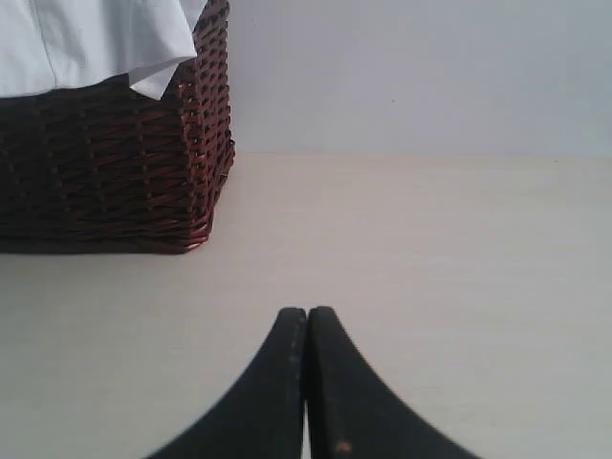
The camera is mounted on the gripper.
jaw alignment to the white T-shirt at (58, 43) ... left 148 millimeters and up 68 millimeters
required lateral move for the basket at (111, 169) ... left
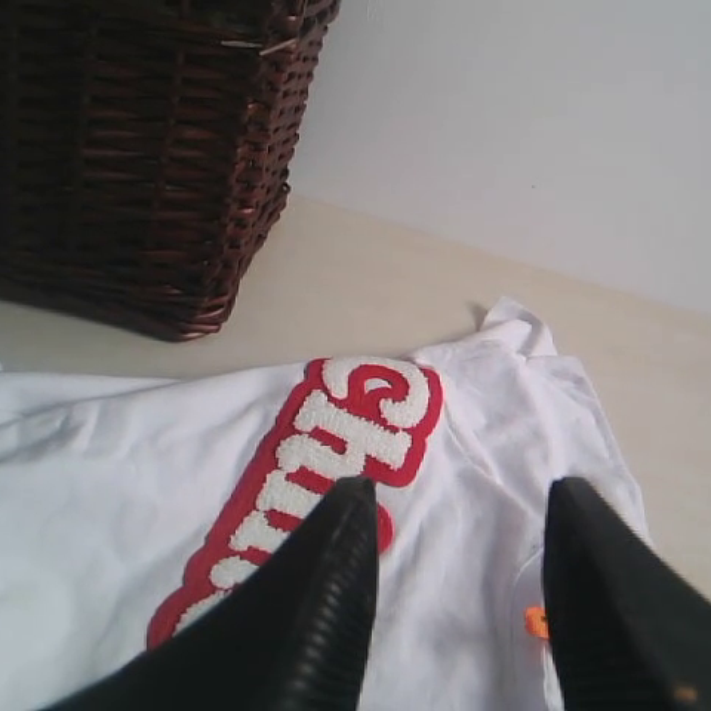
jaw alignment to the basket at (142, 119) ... left 169 millimeters and up 39 millimeters
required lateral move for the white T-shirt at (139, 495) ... left
